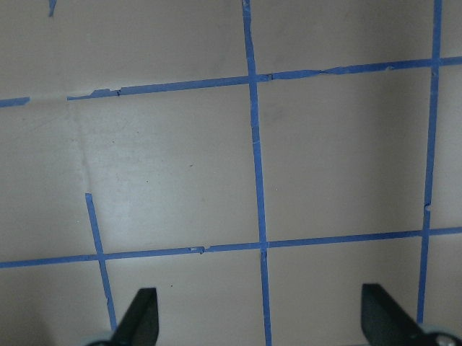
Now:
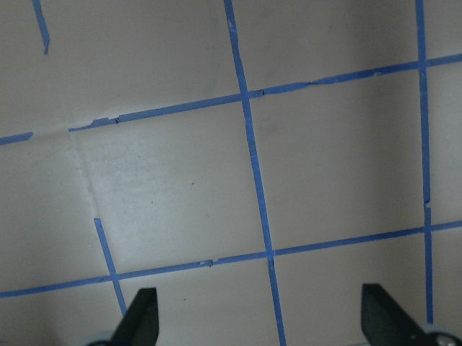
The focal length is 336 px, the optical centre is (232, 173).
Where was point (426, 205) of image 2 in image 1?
[426, 208]
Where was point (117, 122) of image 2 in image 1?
[118, 94]
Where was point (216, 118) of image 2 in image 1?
[221, 99]
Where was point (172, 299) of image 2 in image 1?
[159, 284]
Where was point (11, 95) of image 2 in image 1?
[11, 56]
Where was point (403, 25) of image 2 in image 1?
[420, 21]
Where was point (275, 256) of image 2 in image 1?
[268, 248]
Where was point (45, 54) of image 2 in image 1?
[50, 16]
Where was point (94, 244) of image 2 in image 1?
[83, 220]
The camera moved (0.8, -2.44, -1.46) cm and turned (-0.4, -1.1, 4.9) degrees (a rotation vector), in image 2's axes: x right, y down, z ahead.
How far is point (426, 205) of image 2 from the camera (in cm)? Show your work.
In image 1: (426, 208)
Lens distortion: small
Without the rotation = (426, 208) rotated by (0.4, 1.1, -4.9) degrees = (437, 189)
Parallax in y = 189 - 205 = -16 px
Pixels from centre = 189 - 173 = 16 px
Depth = (focal length · move down - pixels from centre · move ahead) / parallax = (336 · (-2.44) - 16 · (-1.46)) / (-16) = (-819.84 - (-23.36)) / (-16) = -796.48 / (-16) = 49.8 cm
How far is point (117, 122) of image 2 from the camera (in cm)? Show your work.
In image 1: (118, 94)
Lens distortion: small
Without the rotation = (118, 94) rotated by (0.4, 1.1, -4.9) degrees = (119, 102)
Parallax in y = 102 - 122 = -20 px
Pixels from centre = 102 - 173 = -71 px
Depth = (focal length · move down - pixels from centre · move ahead) / parallax = (336 · (-2.44) - (-71) · (-1.46)) / (-20) = (-819.84 - 103.66) / (-20) = -923.5 / (-20) = 46.2 cm
